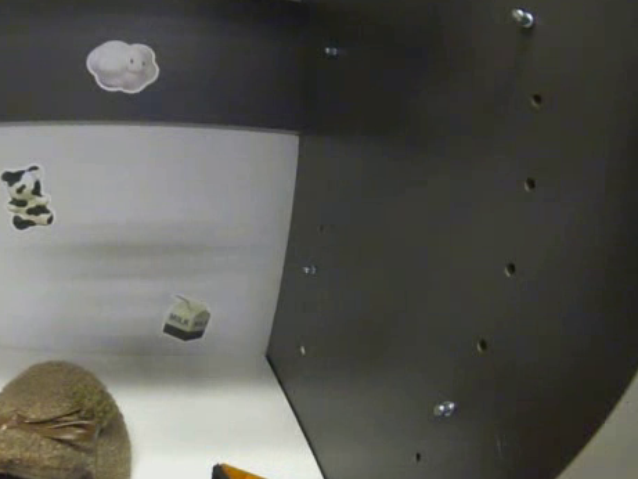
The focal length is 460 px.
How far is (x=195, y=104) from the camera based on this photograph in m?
0.316

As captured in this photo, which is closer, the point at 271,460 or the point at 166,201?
the point at 271,460

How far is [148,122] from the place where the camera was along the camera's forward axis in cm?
30.5

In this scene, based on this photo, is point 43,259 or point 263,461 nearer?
point 263,461

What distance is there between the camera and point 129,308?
341 mm

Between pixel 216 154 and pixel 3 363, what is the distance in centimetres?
26.2

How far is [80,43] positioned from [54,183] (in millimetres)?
128

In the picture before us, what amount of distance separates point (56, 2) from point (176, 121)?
0.473ft

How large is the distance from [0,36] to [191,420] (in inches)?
13.84

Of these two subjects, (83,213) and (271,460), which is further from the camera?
(83,213)

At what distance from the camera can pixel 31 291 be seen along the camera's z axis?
0.302m

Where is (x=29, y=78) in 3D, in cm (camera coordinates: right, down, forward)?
(-19.7, -14.4, 25.8)

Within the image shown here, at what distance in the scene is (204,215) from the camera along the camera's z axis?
1.131 ft

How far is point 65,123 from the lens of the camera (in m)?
0.280

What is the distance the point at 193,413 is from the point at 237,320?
0.118 meters

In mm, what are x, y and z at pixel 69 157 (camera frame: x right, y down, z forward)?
(-180, -74, 288)

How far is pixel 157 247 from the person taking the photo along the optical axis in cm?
33.6

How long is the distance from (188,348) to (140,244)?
0.117 meters

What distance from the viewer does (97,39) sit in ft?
0.892

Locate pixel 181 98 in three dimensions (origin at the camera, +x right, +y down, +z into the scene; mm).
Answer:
(-94, -121, 310)

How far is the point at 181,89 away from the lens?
12.17 inches
